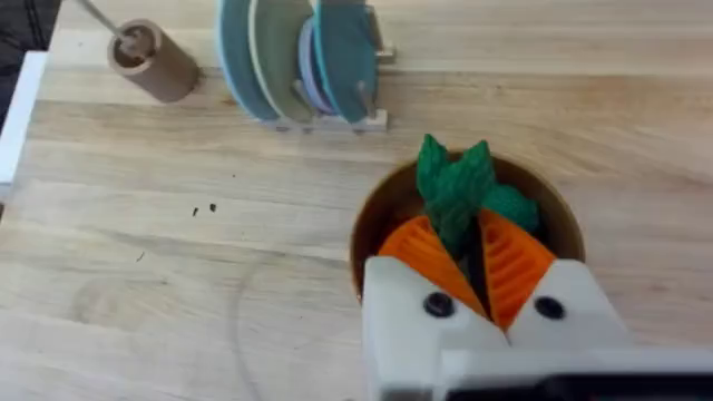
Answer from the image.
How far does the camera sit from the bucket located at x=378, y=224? 29.2 cm
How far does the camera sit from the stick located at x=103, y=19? 36.4 cm
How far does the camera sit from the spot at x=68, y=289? 40.6 cm
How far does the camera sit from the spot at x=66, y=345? 39.3 cm
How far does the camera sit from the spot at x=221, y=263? 38.0 cm
